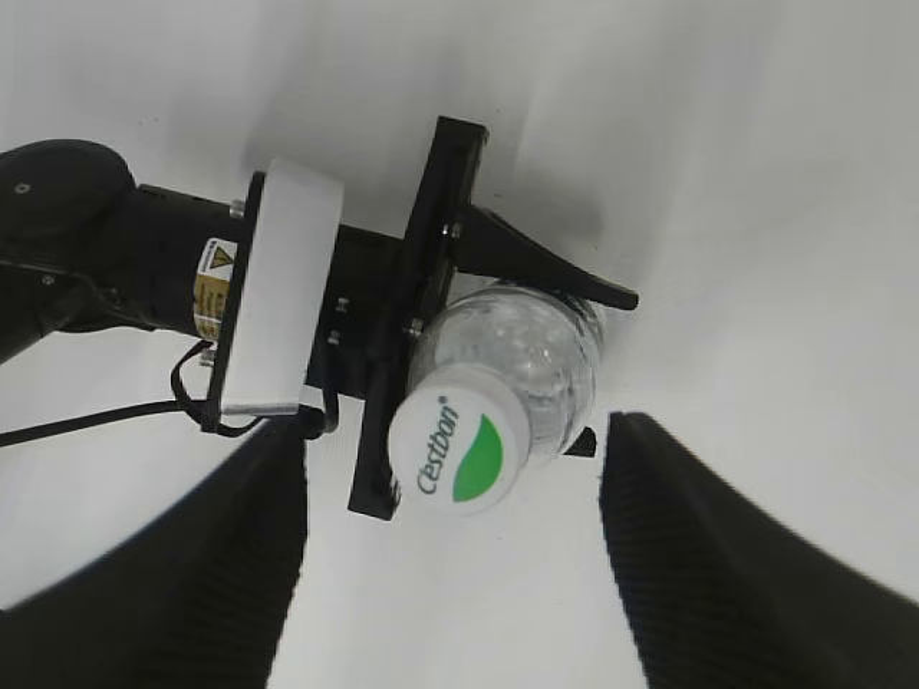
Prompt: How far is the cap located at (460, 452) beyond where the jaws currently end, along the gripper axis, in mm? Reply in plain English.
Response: Moving straight along its axis, the tool tip reaches the level of the cap located at (460, 452) after 21 mm.

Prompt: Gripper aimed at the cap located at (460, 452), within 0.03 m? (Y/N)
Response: Y

